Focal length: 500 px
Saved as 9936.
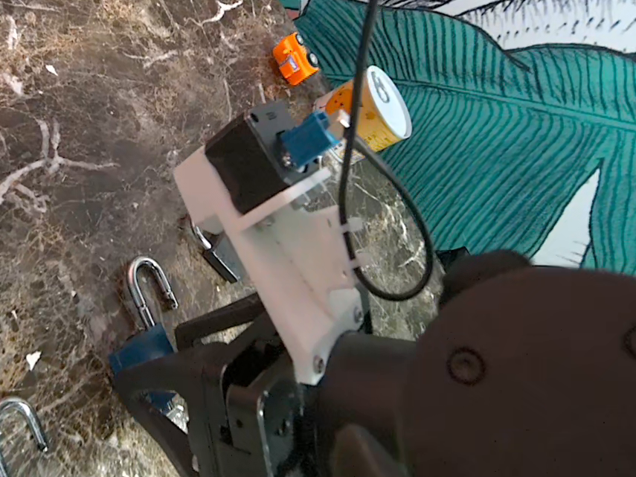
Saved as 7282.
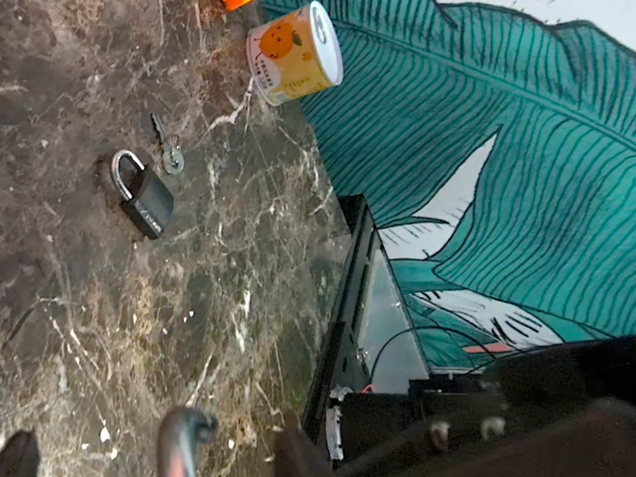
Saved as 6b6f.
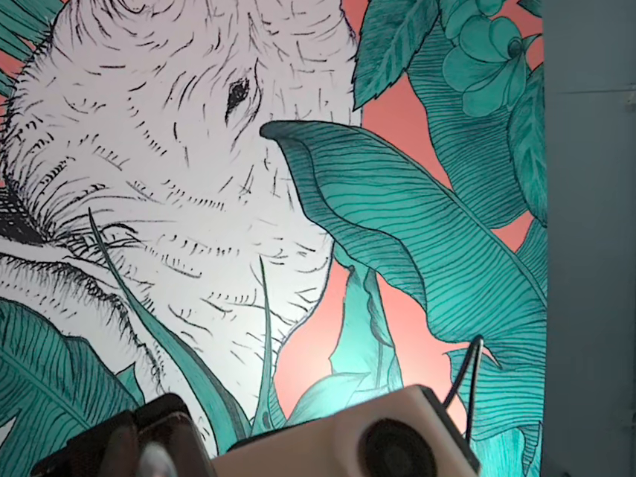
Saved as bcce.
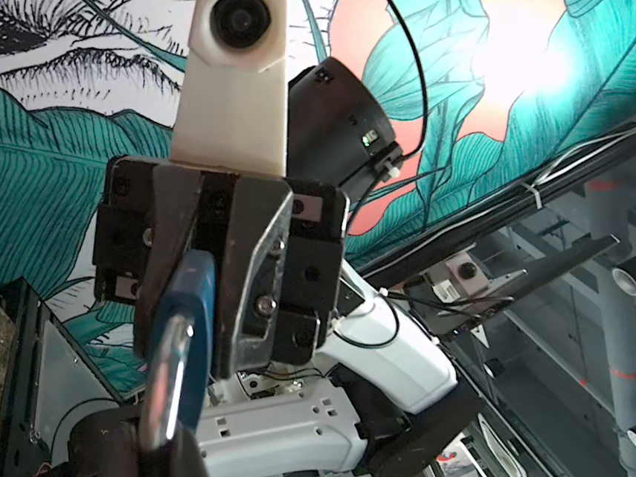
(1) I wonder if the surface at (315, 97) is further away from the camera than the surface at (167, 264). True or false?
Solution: True
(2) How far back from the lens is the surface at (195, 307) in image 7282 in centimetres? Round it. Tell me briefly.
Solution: Around 32 cm.
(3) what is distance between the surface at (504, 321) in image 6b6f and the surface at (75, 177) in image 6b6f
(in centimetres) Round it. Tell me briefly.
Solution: Looks like 65 cm.
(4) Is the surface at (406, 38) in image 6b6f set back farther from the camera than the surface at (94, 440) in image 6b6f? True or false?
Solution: True
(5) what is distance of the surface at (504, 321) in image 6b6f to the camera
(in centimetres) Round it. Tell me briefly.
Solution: It's 88 cm away.
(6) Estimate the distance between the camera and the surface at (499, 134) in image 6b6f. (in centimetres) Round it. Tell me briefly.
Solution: About 82 cm from the camera.
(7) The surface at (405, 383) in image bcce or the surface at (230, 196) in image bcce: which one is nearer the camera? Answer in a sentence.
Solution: The surface at (230, 196) in image bcce is closer to the camera.
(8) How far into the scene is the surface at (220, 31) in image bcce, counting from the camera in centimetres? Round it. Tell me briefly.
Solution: Depth: 17 cm.
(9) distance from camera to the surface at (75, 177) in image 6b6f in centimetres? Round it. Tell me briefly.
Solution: That's 57 cm.
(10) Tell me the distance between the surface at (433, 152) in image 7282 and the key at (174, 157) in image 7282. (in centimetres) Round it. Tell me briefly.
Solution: I'd say 42 cm.
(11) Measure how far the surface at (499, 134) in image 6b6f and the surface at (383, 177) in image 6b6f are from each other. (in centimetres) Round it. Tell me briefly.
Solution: Just about 18 cm.
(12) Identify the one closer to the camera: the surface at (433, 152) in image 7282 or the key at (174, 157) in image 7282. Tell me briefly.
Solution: Should be the key at (174, 157) in image 7282.
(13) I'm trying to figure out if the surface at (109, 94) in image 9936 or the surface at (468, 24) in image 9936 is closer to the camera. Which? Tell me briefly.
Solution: The surface at (109, 94) in image 9936 is in front.
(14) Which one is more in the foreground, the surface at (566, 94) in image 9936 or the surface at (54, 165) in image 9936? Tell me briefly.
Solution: It's the surface at (54, 165) in image 9936.
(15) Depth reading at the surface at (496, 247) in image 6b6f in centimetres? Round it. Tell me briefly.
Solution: I'd say 85 cm.
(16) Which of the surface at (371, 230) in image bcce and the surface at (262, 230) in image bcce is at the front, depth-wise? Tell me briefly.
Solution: I'd say the surface at (262, 230) in image bcce.
